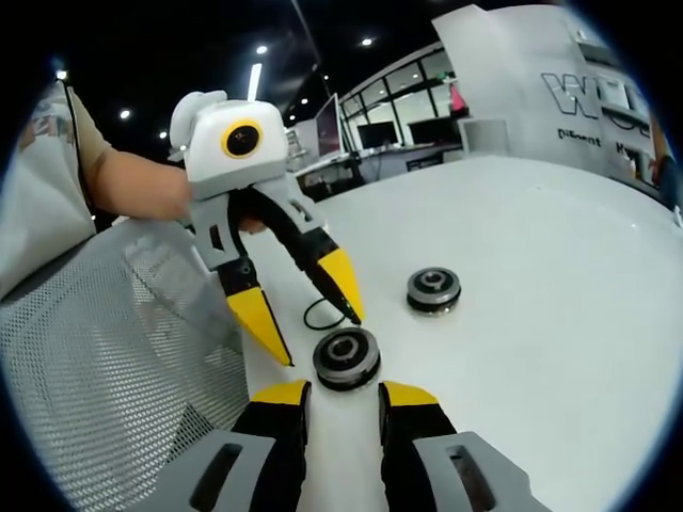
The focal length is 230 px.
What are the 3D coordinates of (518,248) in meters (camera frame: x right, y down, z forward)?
(0.194, -0.025, 0.196)

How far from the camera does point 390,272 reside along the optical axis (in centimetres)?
22.9

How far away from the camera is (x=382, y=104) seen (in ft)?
10.87

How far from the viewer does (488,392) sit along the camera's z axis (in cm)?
9.5

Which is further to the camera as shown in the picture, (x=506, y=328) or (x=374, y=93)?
(x=374, y=93)

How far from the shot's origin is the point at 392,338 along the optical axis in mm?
155

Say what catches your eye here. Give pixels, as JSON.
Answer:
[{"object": "thin black rubber ring", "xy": [321, 314]}]

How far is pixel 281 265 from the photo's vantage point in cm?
32.2

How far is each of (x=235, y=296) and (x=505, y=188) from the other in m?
0.53

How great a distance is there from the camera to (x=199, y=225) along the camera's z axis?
5.01 inches

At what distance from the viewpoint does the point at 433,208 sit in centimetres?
35.8

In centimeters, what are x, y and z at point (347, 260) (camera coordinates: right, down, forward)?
(0.2, -0.7, 15.0)

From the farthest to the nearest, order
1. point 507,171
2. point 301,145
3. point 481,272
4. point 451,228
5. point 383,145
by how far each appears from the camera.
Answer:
point 301,145
point 383,145
point 507,171
point 451,228
point 481,272

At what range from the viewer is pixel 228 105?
10.5 cm

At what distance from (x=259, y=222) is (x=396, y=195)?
381mm

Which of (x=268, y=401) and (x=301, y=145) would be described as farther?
(x=301, y=145)

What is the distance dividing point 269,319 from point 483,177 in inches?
24.63

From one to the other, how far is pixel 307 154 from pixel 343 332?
4.35m
